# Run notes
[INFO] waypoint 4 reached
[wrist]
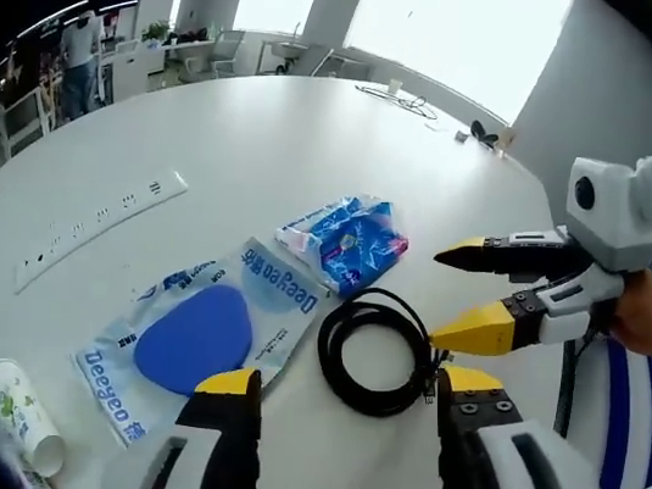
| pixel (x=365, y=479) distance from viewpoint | 13 cm |
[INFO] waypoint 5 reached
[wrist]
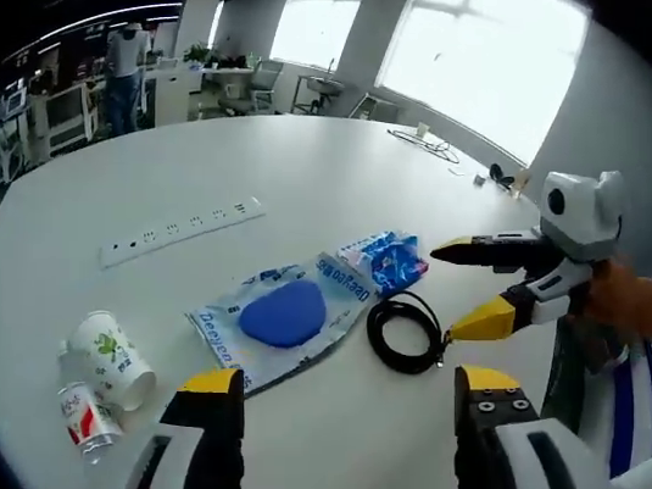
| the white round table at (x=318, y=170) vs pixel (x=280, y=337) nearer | pixel (x=280, y=337) |
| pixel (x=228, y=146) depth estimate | 62 cm |
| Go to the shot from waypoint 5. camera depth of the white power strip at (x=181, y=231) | 36 cm |
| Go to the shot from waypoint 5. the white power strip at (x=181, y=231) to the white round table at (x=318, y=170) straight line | 37 cm |
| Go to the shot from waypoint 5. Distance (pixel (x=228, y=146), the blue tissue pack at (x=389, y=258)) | 51 cm |
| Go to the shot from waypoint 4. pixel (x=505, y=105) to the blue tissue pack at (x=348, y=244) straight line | 206 cm |
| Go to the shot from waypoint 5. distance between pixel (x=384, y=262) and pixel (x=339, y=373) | 19 cm |
